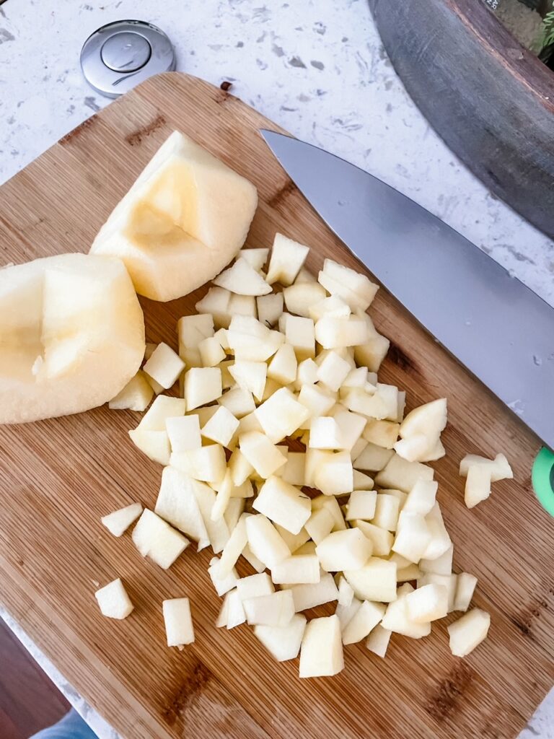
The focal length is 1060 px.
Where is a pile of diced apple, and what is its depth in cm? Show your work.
Pixel: (299, 468)
Opposite edges: (218, 276), (378, 654)
Apparent size = √((378 - 218)² + (654 - 276)²) = 410 px
Real size ≈ 17.7 cm
Depth = focal length · real size / apparent size = 1060 · 17.7 / 410 = 45.8 cm
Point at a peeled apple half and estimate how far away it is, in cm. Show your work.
Pixel: (179, 221)
Opposite edges: (133, 281), (223, 163)
Apparent size = √((223 - 133)² + (281 - 163)²) = 148 px
Real size ≈ 6.5 cm
Depth = focal length · real size / apparent size = 1060 · 6.5 / 148 = 46.6 cm
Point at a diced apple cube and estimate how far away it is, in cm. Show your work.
Pixel: (181, 505)
Opposite edges: (164, 468), (202, 548)
Apparent size = √((202 - 164)² + (548 - 468)²) = 89 px
Real size ≈ 3.8 cm
Depth = focal length · real size / apparent size = 1060 · 3.8 / 89 = 45.3 cm
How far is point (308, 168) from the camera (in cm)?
49.5
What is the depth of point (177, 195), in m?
0.465
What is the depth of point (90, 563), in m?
0.452
